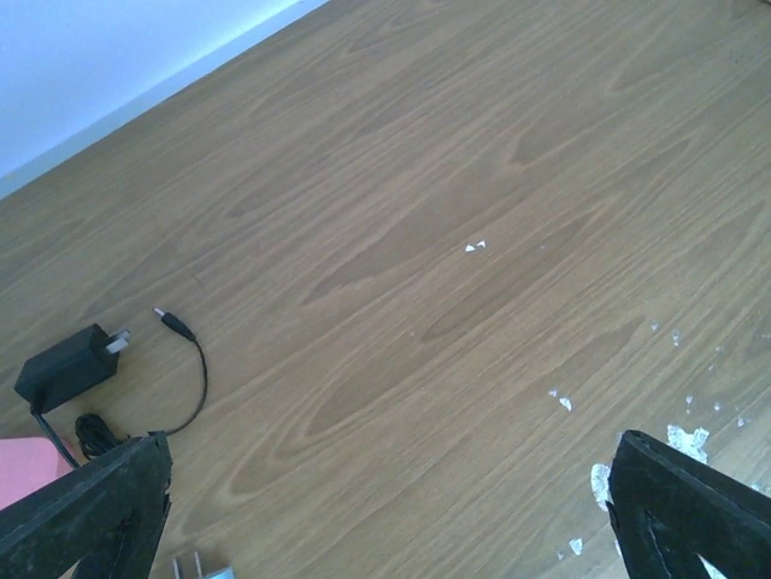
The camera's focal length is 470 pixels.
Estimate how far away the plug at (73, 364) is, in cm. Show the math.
Physical size ~ 3.6 cm
Opposite edges: (60, 341), (87, 389)
Size in pixels = sqrt((87 - 60)**2 + (389 - 341)**2) = 55 px
Distance from the camera = focal length * physical size / size in pixels = 470 * 3.6 / 55 = 30.8 cm
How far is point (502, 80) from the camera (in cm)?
39.0
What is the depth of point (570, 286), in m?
0.333
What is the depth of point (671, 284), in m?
0.332
